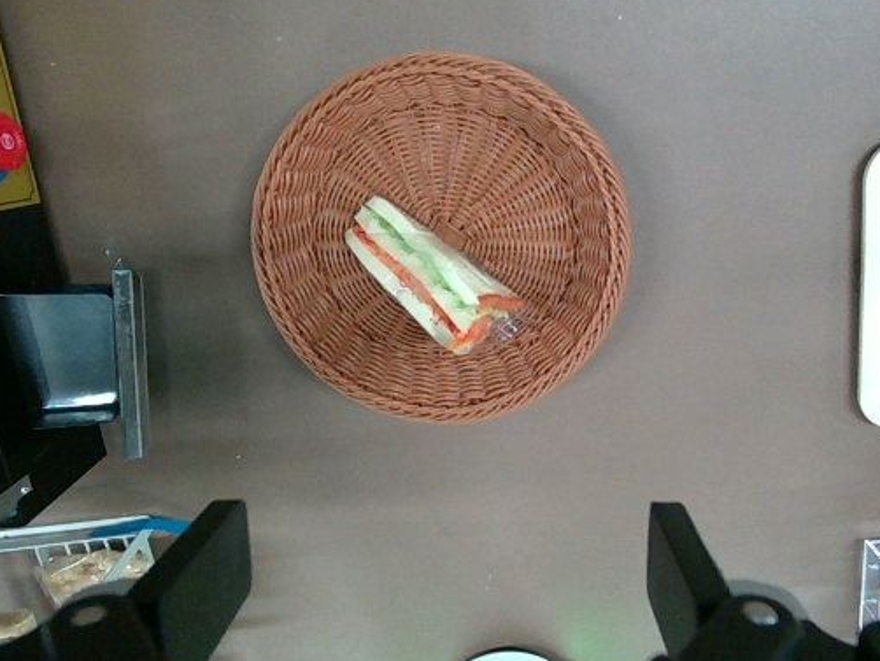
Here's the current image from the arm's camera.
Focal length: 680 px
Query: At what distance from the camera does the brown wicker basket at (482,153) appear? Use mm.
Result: Around 543 mm
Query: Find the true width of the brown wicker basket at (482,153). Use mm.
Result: Around 289 mm
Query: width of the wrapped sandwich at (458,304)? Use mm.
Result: Around 56 mm
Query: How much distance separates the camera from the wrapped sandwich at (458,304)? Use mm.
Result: Around 474 mm
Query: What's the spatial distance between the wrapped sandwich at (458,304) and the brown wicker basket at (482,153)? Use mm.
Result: Around 139 mm
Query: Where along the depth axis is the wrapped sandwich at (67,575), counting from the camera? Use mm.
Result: Around 652 mm
